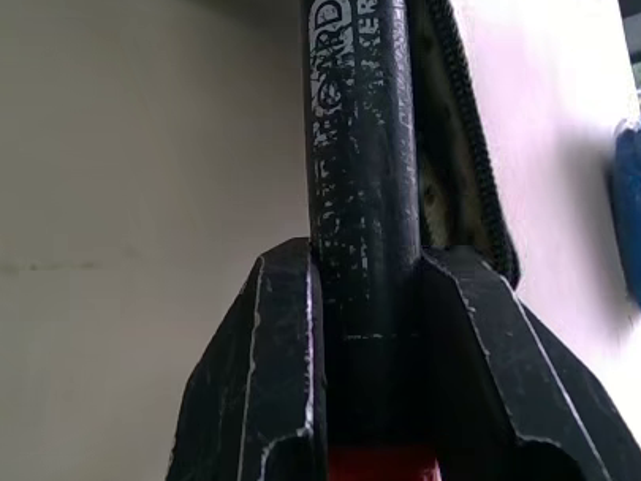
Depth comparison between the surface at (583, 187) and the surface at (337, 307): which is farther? surface at (583, 187)
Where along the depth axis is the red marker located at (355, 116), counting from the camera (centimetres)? 9.3
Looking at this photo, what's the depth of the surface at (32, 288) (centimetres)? 11.2
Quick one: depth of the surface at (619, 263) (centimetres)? 39.0
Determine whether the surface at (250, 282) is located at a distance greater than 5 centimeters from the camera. yep
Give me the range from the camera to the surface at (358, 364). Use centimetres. 8.4
